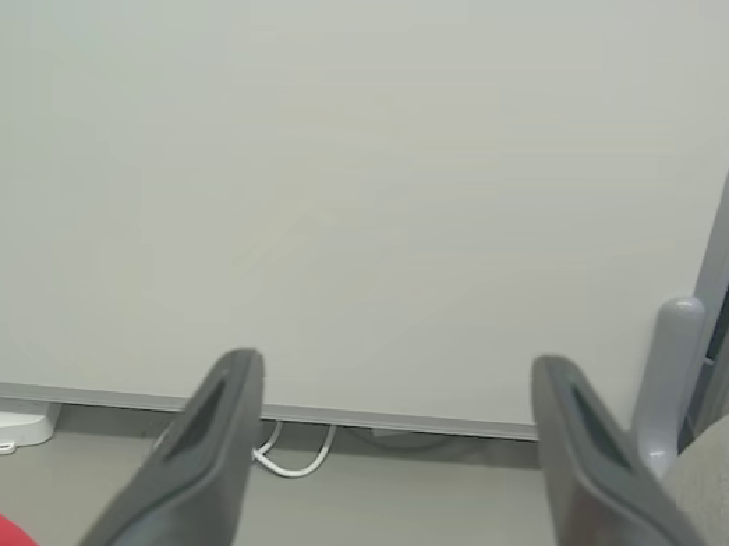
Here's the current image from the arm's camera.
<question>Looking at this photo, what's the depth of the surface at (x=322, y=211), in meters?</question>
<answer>~0.615 meters</answer>
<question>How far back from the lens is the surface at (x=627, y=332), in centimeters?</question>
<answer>~62.6 centimeters</answer>
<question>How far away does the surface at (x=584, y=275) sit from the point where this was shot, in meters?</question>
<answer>~0.607 meters</answer>
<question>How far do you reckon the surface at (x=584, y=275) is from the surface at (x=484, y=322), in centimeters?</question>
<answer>~10.2 centimeters</answer>
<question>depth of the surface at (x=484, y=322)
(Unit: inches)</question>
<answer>~25.3 inches</answer>
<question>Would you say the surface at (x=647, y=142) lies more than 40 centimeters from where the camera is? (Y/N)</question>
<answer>Y</answer>
